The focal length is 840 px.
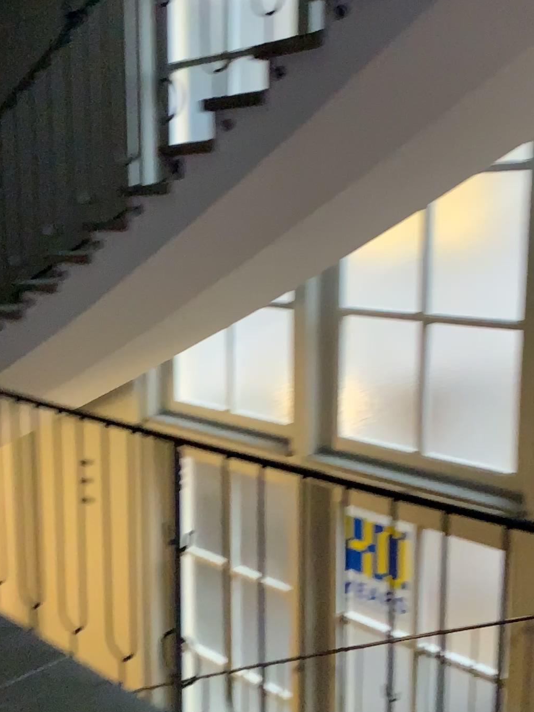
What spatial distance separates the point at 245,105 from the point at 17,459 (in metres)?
1.63

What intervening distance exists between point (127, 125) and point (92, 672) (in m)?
2.22

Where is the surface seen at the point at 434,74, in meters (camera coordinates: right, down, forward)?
(0.57, -0.97, 2.86)

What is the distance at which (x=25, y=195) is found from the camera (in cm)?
419

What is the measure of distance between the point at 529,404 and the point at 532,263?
758 mm

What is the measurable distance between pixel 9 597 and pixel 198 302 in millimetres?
1678

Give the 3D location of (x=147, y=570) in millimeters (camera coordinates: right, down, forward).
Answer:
(-380, 677, 2656)

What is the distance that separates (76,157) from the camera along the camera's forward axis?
3.91 metres

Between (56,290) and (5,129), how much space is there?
88cm

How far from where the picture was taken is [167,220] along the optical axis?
361cm

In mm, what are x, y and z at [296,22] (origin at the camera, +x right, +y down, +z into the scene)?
(105, -1175, 2920)

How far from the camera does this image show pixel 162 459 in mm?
2592

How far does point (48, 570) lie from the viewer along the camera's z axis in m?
3.13

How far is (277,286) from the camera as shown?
14.7ft

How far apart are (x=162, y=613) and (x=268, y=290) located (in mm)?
2217

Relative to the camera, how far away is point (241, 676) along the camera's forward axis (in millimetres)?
2573

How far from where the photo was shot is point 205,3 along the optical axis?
324cm

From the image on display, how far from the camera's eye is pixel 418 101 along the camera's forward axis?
3005 mm
